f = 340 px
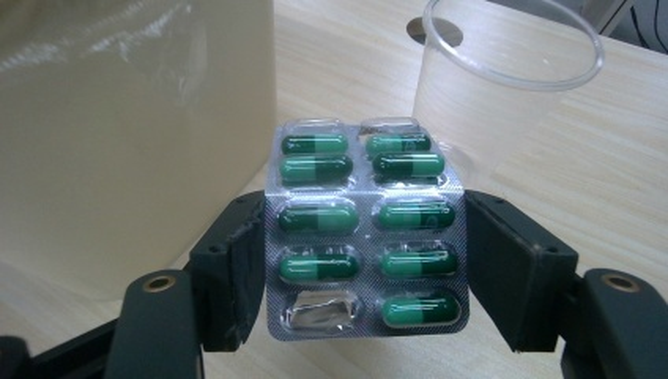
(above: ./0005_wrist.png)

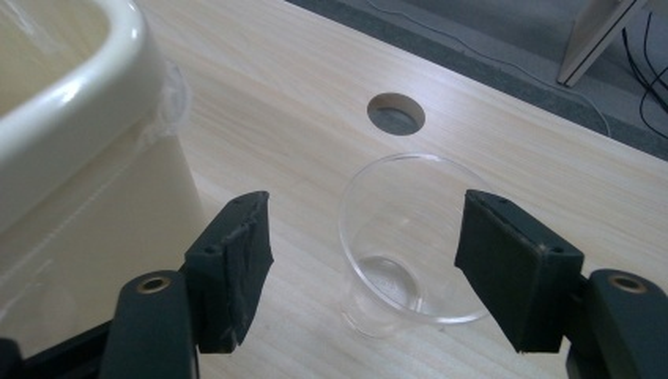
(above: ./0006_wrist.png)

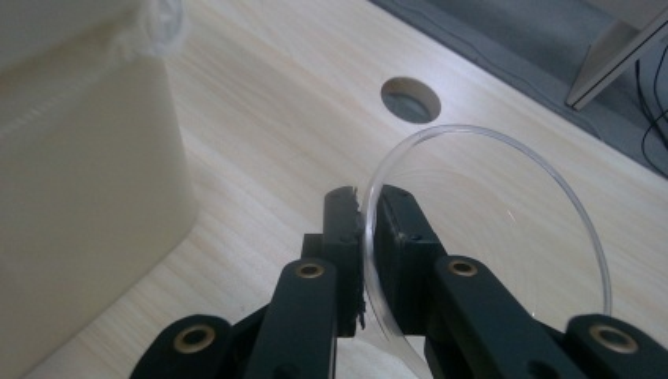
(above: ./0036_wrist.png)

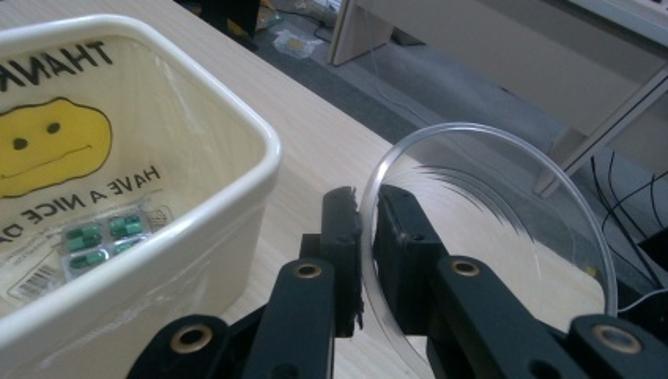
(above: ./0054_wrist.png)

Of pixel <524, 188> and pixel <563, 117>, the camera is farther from pixel <563, 117>.
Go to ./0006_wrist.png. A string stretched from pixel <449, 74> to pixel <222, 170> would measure 22.5 cm.
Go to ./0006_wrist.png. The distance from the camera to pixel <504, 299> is 7.9 cm.
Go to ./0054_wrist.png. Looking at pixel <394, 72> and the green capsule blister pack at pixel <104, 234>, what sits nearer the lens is the green capsule blister pack at pixel <104, 234>.
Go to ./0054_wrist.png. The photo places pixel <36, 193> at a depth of 23.6 cm.
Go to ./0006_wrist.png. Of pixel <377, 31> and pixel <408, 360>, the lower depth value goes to pixel <408, 360>.
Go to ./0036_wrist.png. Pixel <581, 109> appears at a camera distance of 133.8 cm.
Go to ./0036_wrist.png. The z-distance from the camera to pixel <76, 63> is 7.3 cm.
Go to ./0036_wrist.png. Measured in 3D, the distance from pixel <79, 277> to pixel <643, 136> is 179.5 cm.
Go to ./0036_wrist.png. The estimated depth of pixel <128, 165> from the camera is 11.1 cm.
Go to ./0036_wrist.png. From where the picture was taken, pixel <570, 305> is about 20.2 cm away.
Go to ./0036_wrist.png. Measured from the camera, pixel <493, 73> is 135.1 cm away.
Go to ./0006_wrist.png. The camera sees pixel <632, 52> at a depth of 149.9 cm.
